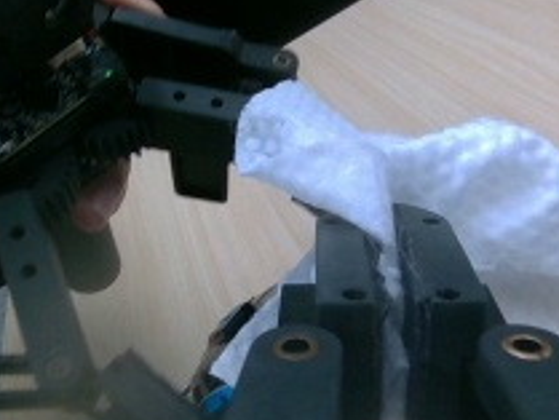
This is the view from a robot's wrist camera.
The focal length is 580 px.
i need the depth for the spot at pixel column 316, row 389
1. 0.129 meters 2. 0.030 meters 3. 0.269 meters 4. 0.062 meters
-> 4
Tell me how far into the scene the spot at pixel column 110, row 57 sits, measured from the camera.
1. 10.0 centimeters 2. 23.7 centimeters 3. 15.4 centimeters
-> 3
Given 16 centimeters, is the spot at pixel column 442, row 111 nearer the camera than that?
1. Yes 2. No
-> 2
